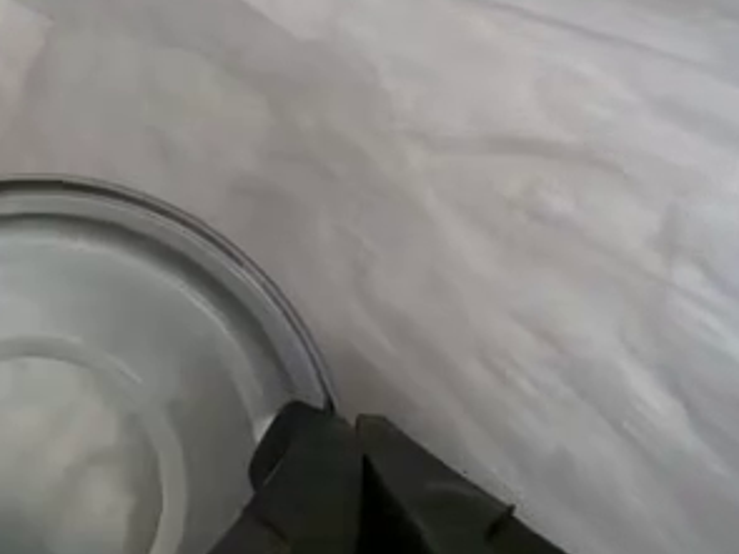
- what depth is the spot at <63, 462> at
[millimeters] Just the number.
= 126
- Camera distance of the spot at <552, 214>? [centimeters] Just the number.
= 12
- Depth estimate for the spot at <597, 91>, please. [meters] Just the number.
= 0.12
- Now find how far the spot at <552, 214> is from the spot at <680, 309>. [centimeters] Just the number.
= 2
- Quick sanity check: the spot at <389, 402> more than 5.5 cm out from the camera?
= Yes
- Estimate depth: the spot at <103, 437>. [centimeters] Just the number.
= 13
